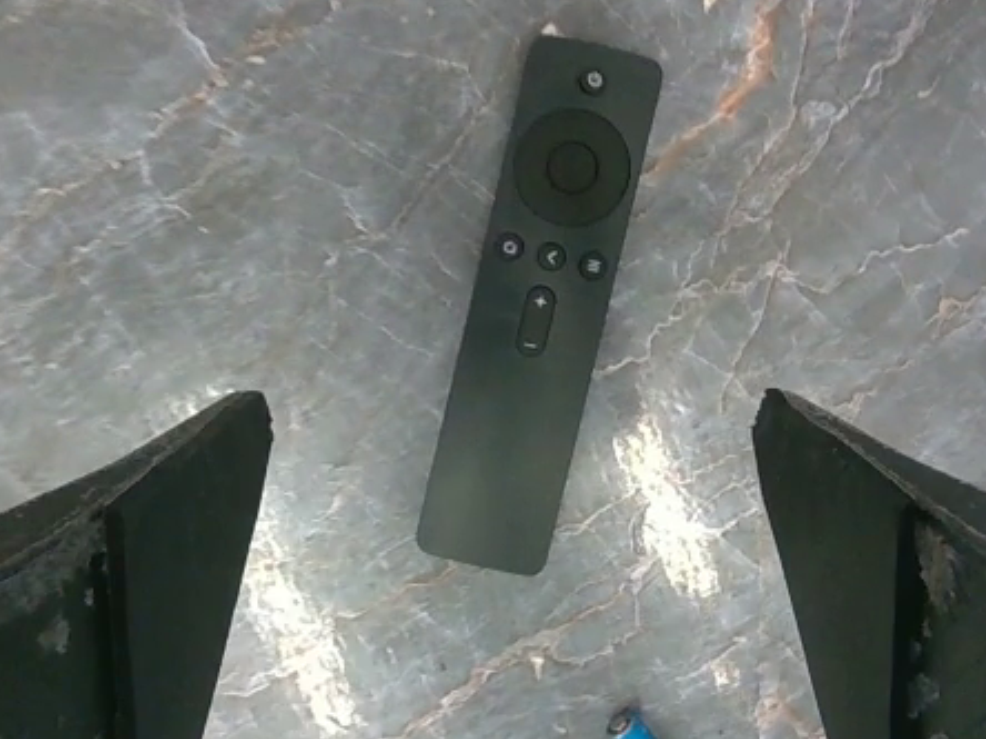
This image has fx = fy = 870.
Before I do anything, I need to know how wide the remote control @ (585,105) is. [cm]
3.7 centimetres.
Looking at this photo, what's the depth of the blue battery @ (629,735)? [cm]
25.7 centimetres.
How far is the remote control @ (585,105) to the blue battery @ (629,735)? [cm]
18.5 centimetres.
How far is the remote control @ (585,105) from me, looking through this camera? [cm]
24.0 centimetres.
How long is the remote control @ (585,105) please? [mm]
151 millimetres.
